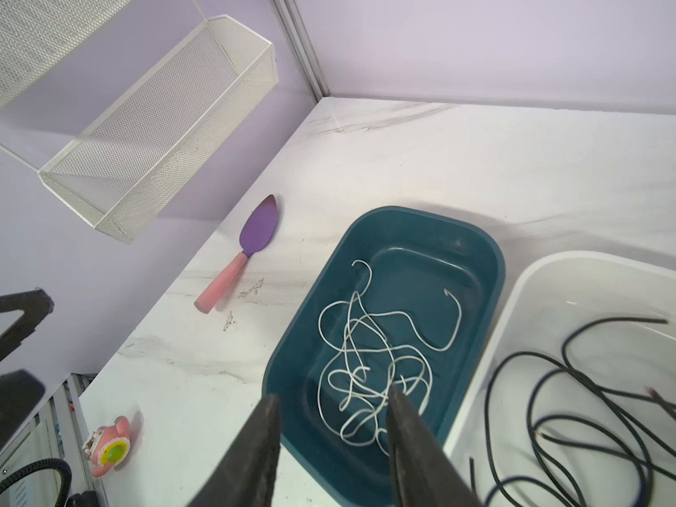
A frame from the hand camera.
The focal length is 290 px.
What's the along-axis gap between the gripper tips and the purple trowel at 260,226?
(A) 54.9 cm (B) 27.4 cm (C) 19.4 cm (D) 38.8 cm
(D)
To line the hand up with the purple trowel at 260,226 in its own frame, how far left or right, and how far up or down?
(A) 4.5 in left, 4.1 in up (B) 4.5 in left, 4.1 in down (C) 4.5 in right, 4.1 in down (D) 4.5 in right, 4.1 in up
(B)
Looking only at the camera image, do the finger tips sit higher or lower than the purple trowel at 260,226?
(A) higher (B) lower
(B)
